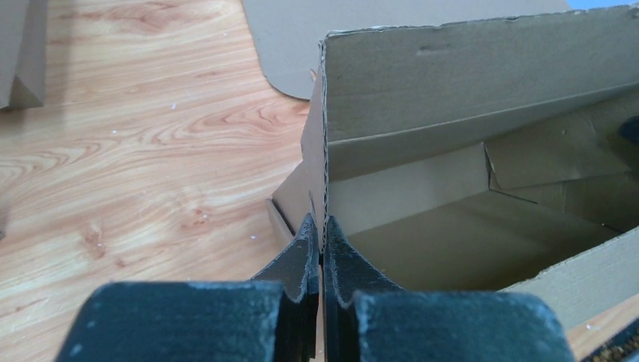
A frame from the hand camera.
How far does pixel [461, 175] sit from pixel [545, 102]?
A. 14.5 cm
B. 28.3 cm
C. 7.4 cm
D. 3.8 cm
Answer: A. 14.5 cm
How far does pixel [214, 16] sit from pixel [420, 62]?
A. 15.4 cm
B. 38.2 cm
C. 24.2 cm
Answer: B. 38.2 cm
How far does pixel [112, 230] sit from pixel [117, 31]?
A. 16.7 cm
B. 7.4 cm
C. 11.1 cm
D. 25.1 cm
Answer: D. 25.1 cm
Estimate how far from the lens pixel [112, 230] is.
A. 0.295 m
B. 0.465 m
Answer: A. 0.295 m
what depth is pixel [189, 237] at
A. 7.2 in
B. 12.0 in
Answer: B. 12.0 in
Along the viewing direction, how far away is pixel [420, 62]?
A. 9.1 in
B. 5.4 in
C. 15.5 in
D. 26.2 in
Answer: B. 5.4 in
